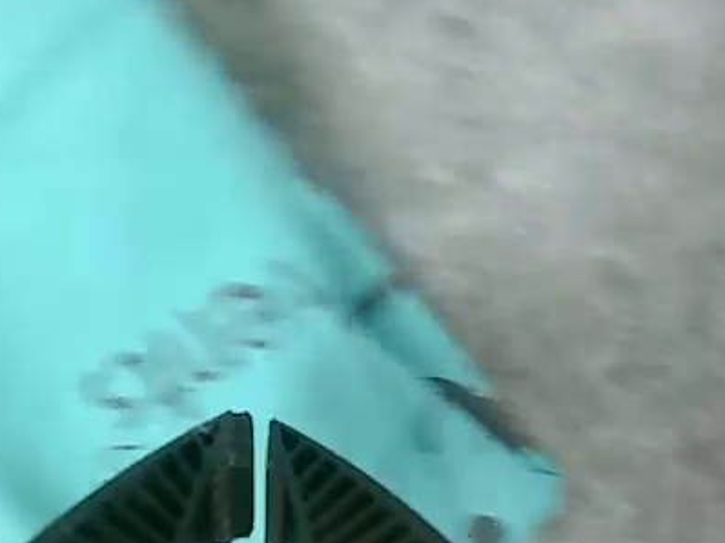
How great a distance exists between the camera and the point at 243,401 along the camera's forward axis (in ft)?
0.600

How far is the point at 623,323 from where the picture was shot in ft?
0.693

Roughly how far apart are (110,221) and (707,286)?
145 mm

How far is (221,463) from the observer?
0.381ft

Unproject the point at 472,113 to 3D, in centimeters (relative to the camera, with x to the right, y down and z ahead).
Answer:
(2.5, -3.6, 19.4)

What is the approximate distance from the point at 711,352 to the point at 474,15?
10.3 centimetres

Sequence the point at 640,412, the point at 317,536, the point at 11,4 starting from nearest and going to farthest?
the point at 317,536, the point at 11,4, the point at 640,412

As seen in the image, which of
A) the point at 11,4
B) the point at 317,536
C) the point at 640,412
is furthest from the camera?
the point at 640,412

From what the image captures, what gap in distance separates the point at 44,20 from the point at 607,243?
138 mm

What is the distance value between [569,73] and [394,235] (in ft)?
0.176

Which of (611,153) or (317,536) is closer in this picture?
(317,536)

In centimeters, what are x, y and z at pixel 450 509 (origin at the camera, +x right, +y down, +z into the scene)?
(2.1, 5.7, 20.1)

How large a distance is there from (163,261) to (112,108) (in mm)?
34

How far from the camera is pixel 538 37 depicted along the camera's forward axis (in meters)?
0.193

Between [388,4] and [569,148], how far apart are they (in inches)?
2.10

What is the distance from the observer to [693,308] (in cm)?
21.3

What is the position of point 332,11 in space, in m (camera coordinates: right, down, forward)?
(-0.007, -0.058, 0.187)

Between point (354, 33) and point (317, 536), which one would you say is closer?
point (317, 536)

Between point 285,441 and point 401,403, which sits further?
point 401,403

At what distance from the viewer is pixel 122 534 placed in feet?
0.323

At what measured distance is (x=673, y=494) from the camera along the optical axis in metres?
0.219

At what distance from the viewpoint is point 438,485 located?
0.200 metres

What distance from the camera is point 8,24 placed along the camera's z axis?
168mm
